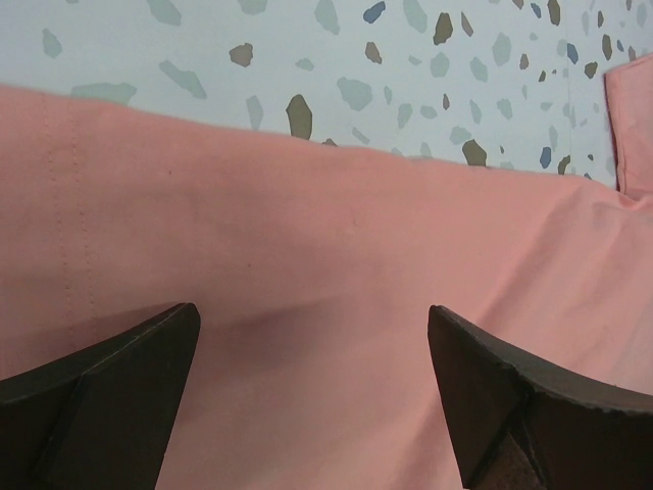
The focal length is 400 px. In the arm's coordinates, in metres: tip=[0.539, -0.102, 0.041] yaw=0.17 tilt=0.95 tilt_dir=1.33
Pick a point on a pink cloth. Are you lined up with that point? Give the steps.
Pink cloth: at (313, 254)
Spot straight below the gripper: (283, 305)
Gap right in the image: about 0.014 m
Gap up in the image: about 0.022 m
Image right, in the arm's axes = (cos(yaw), sin(yaw)) = (cos(0.17), sin(0.17)) = (0.986, 0.169)
Image up, in the arm's axes = (-sin(yaw), cos(yaw)) = (-0.169, 0.986)
Move = gap right * image right + gap up * image up = 0.014 * (0.986, 0.169) + 0.022 * (-0.169, 0.986) = (0.010, 0.024) m
Target = tip + move = (0.539, -0.102) + (0.010, 0.024) = (0.549, -0.078) m
Distance to move = sqrt(0.010^2 + 0.024^2) = 0.026 m
Lined up (within 0.02 m)? 0.026 >= 0.02, so no
